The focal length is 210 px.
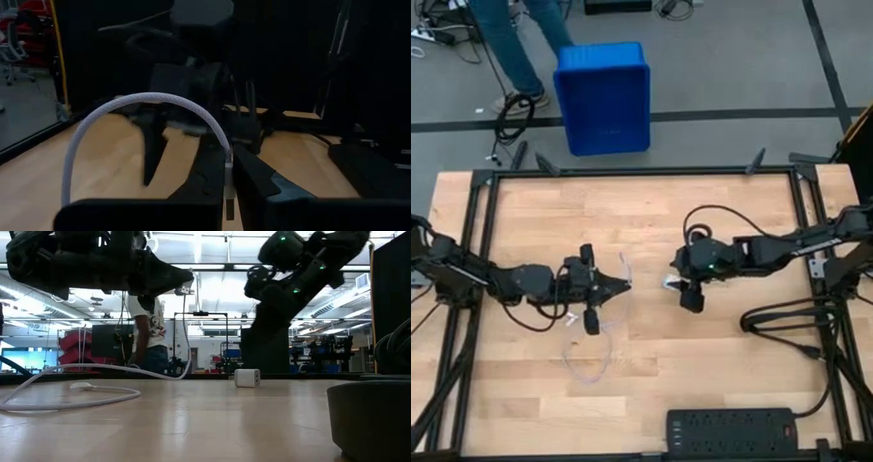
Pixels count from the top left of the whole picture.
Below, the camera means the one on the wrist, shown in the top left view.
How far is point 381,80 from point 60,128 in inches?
32.65

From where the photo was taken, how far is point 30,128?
80.86 inches

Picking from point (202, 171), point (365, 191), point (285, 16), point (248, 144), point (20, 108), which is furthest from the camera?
point (20, 108)

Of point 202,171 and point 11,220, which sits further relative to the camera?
point 11,220

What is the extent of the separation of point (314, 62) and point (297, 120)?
458 mm

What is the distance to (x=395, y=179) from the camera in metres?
0.358

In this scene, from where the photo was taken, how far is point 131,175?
0.373m

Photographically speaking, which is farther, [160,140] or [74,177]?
[74,177]

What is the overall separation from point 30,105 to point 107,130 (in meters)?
2.874

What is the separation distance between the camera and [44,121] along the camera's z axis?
2.189m

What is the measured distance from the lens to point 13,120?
2.222 m

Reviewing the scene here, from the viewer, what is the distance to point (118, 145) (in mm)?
462

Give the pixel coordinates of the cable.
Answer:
(148, 99)

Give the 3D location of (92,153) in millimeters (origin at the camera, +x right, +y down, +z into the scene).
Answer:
(-238, 75, 430)

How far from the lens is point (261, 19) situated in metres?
0.925

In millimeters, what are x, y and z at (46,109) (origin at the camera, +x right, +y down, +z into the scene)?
(-1941, -85, 2485)

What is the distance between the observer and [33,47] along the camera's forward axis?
3097 millimetres

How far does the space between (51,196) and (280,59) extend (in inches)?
37.65
